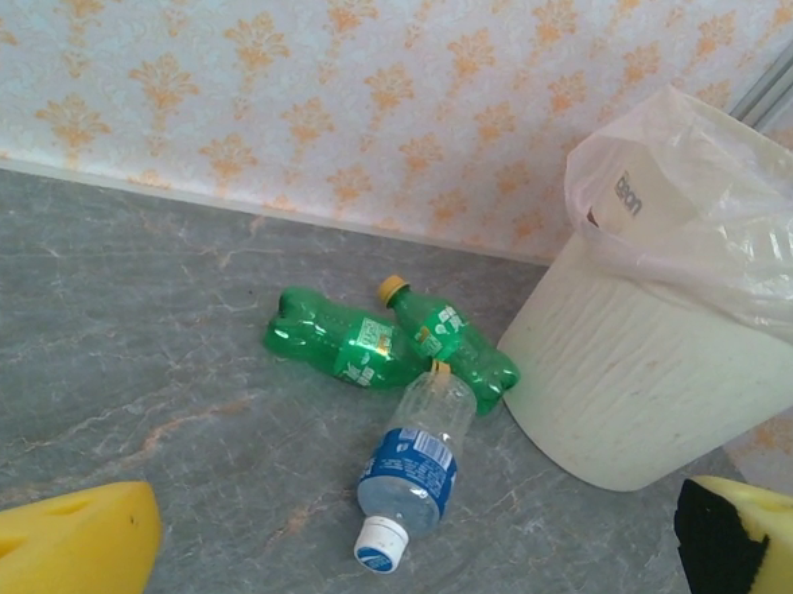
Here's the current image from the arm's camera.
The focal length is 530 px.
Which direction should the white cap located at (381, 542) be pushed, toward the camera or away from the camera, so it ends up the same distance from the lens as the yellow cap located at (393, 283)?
away from the camera
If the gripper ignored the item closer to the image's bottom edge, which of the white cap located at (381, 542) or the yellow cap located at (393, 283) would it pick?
the yellow cap
